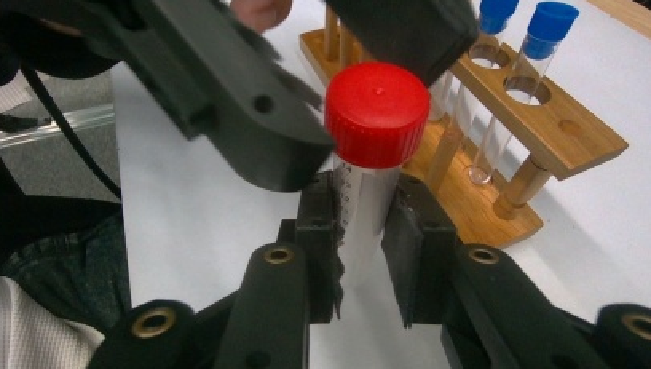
Query: Tell me if the red screw cap located at x=377, y=114 is beyond 1 inch from the camera.
Result: Yes.
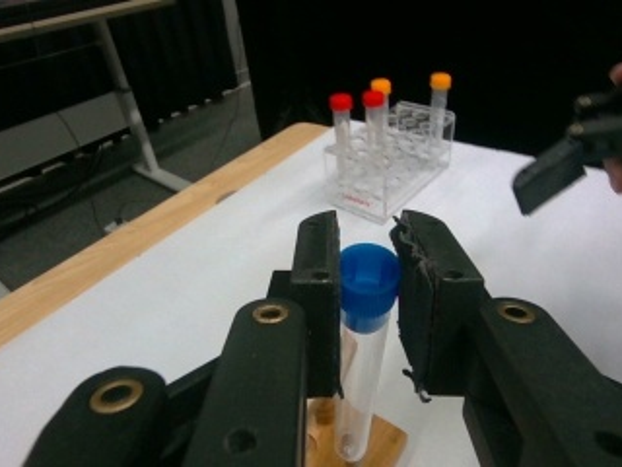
Query: Tell me if pixel x=113, y=362 is beyond 20 inches from the camera.
Result: No.
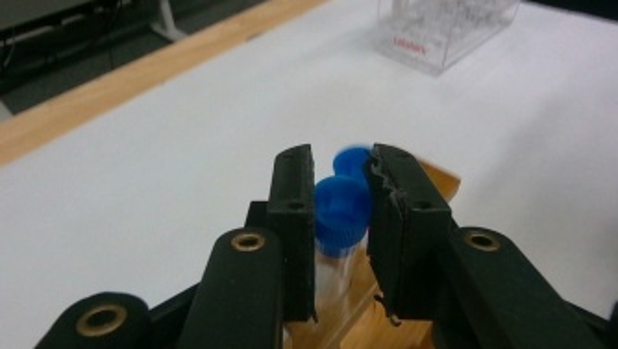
Query: Tell me if pixel x=169, y=159 is beyond 22 inches from the camera.
Result: No.
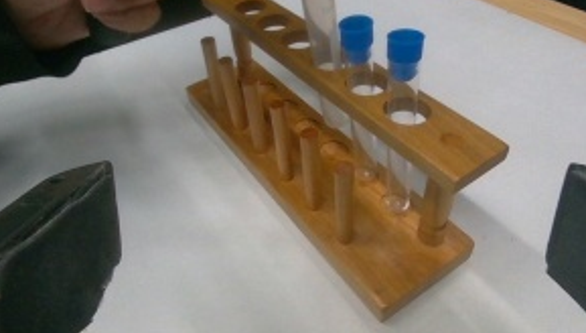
Query: Tell me if the wooden rack located at x=335, y=145 is beyond 5 inches from the camera.
Result: Yes.
